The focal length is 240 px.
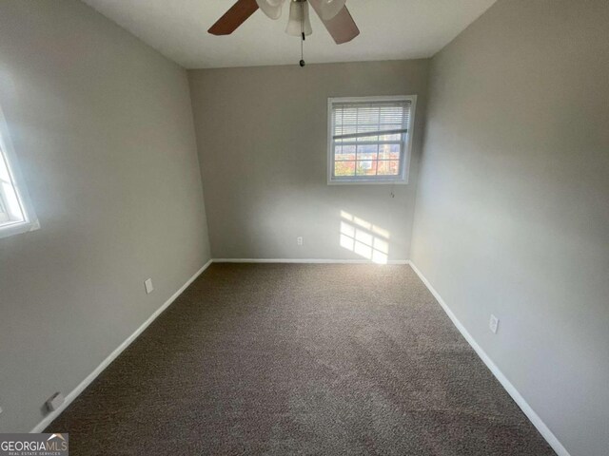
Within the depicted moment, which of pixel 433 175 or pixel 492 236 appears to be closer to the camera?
pixel 492 236

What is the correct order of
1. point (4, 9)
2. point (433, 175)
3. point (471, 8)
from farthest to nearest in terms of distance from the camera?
point (433, 175) > point (471, 8) > point (4, 9)

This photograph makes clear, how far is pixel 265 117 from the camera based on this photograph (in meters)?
2.93

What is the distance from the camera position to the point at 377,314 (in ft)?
7.50

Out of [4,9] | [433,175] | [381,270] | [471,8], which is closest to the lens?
[4,9]

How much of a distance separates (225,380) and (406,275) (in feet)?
7.67

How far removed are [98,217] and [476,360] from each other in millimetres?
2902

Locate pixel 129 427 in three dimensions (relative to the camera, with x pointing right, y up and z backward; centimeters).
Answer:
(-98, -111, -135)

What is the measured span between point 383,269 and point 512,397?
1799 millimetres

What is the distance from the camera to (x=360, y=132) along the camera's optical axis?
2.95 meters

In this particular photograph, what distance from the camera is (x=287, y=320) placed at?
2.23 m

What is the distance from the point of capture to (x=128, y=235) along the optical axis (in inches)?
78.0

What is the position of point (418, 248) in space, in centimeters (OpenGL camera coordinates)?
(143, -26, -304)

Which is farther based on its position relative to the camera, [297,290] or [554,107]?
[297,290]

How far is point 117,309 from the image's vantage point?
1.87 metres

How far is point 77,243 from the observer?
1.56 metres

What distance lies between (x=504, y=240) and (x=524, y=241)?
17cm

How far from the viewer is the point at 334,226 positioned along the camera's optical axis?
3.26 meters

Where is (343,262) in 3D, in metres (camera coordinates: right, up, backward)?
(0.54, -0.49, -3.39)

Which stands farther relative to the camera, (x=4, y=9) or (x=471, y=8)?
(x=471, y=8)

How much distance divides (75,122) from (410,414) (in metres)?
2.72

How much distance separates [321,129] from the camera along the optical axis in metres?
2.93

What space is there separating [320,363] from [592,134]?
193cm
